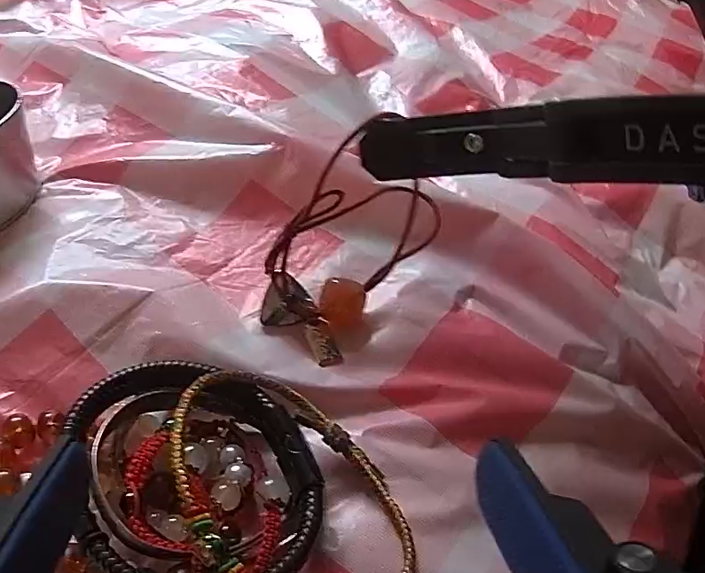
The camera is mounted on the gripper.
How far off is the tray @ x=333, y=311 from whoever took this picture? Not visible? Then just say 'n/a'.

n/a

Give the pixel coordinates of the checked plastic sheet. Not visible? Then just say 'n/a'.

x=460, y=29

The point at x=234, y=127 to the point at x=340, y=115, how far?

~3.6 in

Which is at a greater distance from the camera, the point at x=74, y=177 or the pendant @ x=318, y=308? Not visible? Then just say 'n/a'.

the point at x=74, y=177

